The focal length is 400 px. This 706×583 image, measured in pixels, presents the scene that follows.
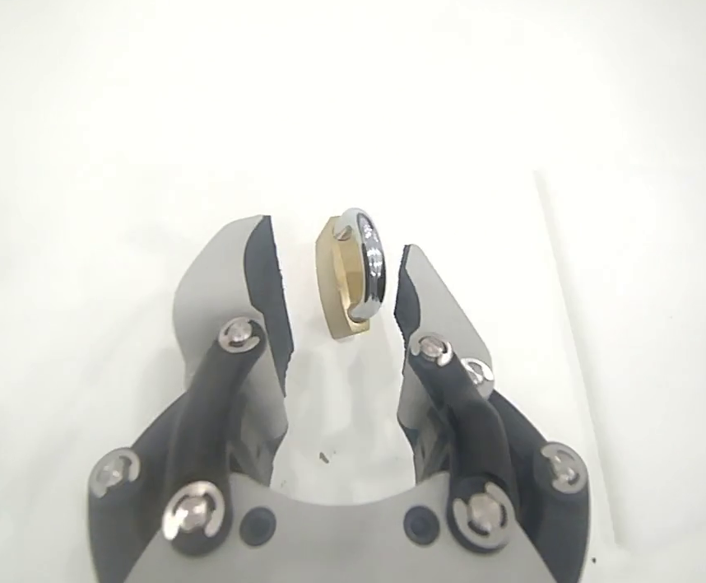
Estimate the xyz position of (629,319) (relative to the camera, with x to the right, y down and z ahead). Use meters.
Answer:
(0.154, 0.016, 0.217)

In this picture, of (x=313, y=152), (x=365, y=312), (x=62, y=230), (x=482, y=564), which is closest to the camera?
(x=482, y=564)

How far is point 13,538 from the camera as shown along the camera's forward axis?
13.7 cm

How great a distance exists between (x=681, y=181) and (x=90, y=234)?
13.57 inches

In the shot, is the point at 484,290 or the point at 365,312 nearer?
the point at 365,312

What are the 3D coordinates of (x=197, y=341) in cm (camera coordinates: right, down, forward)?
(-3.4, 1.1, 8.6)

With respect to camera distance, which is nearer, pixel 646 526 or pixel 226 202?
pixel 226 202

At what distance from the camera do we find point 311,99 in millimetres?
197

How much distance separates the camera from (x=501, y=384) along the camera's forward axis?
0.193 meters

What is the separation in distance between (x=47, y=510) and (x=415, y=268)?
0.517 feet

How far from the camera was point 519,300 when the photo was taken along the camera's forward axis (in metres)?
0.204

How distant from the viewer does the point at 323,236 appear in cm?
16.1

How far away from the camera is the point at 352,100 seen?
0.202m

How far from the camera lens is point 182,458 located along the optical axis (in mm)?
72

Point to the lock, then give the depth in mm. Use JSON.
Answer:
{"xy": [350, 288], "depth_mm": 145}

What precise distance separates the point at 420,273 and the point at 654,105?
271 millimetres

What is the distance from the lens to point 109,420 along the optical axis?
151 mm

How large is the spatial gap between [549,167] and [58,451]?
0.273 m
